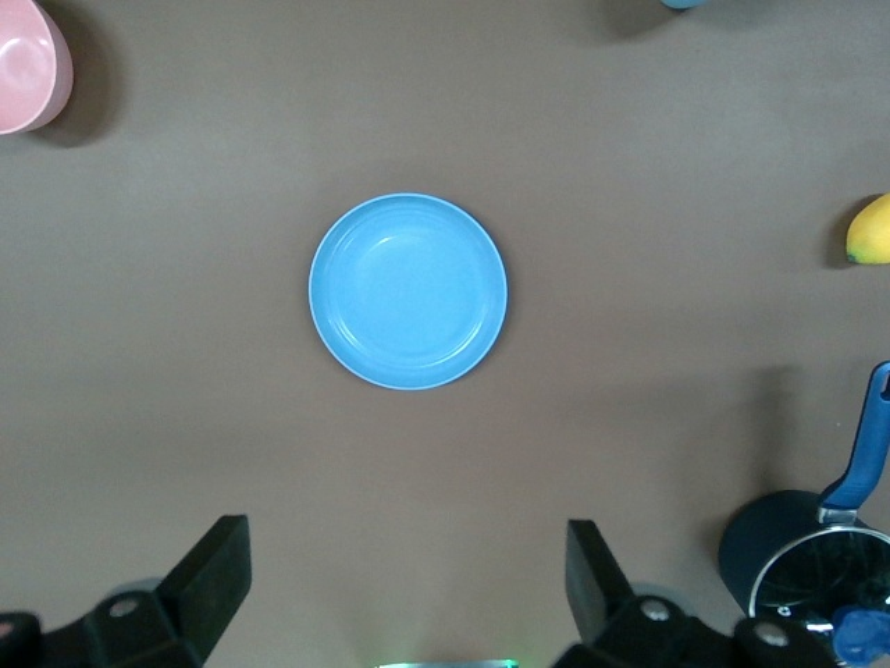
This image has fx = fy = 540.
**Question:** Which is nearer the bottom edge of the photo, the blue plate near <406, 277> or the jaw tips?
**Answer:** the jaw tips

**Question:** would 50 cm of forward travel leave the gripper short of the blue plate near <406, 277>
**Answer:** no

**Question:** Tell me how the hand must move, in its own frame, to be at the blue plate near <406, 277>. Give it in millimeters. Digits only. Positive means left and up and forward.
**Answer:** +28, +74, +402

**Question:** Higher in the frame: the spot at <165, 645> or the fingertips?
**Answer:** the fingertips

